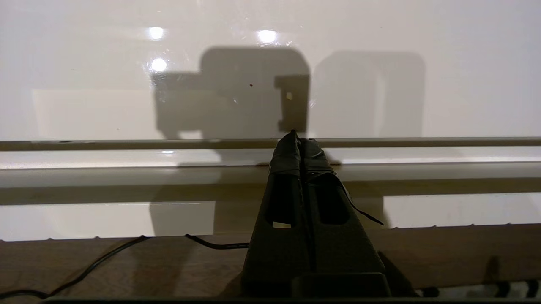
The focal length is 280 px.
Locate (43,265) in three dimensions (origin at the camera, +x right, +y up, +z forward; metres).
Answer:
(-0.509, -0.247, 0.593)

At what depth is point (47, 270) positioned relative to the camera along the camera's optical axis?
59.6 centimetres

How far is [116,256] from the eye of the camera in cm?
59.9

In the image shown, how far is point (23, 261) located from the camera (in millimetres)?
589

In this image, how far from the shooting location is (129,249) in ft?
1.958

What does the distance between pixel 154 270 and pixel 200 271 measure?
102 mm

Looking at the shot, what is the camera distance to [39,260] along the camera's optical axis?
590 mm

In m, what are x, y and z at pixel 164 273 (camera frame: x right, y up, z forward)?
(-0.245, -0.270, 0.611)

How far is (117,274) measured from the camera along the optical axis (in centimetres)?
60.6

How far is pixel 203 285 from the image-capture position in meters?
0.620

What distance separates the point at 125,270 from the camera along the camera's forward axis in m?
0.606

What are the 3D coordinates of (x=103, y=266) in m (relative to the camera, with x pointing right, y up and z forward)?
(-0.379, -0.252, 0.601)

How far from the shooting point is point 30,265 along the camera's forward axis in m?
0.592
